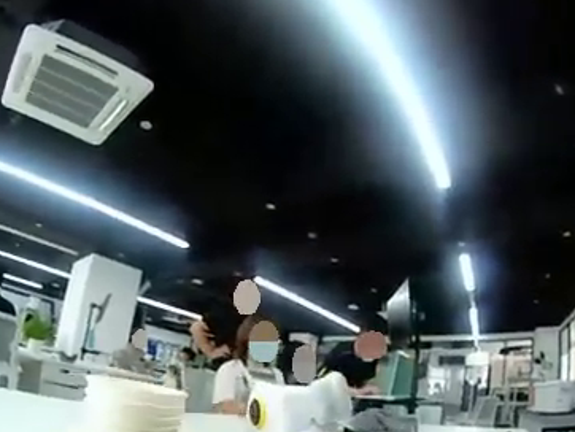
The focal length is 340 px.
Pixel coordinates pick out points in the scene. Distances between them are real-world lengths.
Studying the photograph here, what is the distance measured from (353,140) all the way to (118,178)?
2321mm

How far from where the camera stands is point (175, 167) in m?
3.014

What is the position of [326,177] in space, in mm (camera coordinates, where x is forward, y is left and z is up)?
(3052, -360, 358)

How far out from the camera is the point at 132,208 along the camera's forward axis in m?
3.675

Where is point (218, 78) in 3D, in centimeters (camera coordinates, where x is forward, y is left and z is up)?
(216.3, 41.4, 96.3)

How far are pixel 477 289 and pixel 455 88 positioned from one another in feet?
12.684

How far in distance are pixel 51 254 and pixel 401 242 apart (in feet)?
19.438

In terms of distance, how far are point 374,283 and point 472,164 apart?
9.291ft

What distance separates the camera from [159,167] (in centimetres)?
301.7

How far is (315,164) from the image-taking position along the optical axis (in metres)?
2.931

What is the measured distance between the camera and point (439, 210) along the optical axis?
3282mm

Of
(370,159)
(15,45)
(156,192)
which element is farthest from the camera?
(156,192)

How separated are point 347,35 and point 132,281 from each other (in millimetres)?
5358

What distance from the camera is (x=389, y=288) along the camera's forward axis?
5134 mm

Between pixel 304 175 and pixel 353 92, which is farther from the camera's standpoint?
pixel 304 175

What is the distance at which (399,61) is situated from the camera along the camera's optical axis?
5.751ft

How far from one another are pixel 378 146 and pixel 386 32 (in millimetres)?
1047

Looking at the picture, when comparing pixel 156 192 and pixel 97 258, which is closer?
pixel 156 192

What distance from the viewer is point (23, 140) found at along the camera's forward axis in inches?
98.20

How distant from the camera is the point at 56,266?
528.1cm

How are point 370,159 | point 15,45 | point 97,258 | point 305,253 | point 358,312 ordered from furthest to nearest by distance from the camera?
point 358,312
point 97,258
point 305,253
point 370,159
point 15,45

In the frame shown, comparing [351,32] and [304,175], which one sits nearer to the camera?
[351,32]

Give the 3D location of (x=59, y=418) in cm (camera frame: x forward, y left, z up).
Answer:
(44.6, 42.5, -37.9)
